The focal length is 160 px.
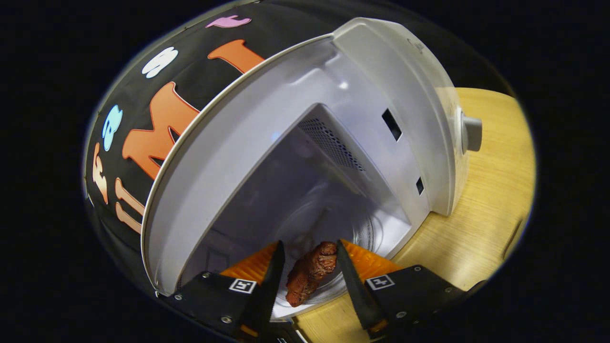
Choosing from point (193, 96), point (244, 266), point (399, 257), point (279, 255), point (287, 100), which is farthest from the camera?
point (193, 96)

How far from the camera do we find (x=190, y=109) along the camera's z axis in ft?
1.161

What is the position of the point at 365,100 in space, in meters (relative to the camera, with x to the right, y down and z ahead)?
(0.031, -0.045, 0.067)

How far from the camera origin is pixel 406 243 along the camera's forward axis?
158 mm

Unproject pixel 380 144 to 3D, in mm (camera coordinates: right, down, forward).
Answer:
(44, -20, 81)

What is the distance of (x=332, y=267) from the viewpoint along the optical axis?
106 millimetres

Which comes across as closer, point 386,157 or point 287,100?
point 287,100

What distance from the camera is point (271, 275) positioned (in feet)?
0.247

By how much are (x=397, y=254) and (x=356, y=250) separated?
4.50 inches

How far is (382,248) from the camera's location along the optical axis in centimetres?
14.9

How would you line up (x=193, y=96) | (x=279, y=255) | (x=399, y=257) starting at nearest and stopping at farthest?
(x=279, y=255) < (x=399, y=257) < (x=193, y=96)

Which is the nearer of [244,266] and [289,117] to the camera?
[289,117]

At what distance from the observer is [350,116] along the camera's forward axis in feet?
0.223

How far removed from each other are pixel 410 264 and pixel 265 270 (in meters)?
0.185

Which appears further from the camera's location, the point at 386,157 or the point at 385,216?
the point at 385,216

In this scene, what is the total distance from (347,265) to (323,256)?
2.8 centimetres

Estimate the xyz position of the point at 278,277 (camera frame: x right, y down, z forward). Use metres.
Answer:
(-0.021, 0.086, 0.087)

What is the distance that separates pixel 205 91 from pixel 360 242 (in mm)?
624

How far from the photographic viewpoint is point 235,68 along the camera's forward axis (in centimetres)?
37.1

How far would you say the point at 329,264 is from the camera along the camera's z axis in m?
0.107

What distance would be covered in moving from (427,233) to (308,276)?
17.5 cm

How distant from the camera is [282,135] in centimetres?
6.1

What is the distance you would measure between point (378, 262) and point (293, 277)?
3.22 inches
